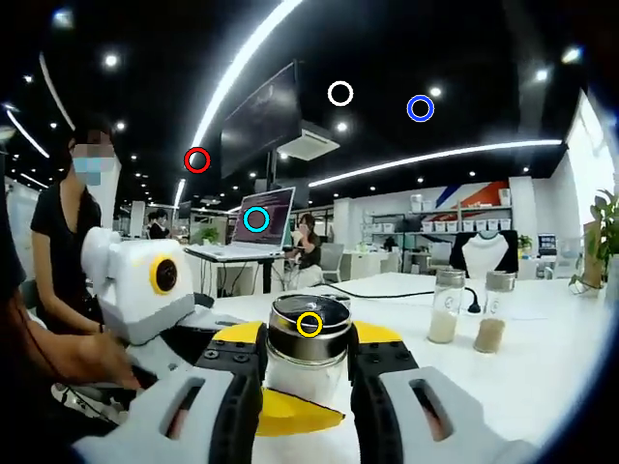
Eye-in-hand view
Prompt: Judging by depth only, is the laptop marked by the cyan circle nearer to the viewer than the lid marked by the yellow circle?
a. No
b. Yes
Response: a.

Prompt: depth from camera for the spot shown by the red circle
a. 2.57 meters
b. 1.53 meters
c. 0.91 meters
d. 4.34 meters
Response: d.

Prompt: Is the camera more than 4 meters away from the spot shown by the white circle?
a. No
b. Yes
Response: a.

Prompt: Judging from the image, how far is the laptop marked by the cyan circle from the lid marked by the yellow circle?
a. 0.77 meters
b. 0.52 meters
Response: a.

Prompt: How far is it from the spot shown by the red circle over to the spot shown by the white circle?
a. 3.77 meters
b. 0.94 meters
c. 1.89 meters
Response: a.

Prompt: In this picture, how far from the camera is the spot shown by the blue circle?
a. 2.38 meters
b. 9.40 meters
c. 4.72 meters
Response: a.

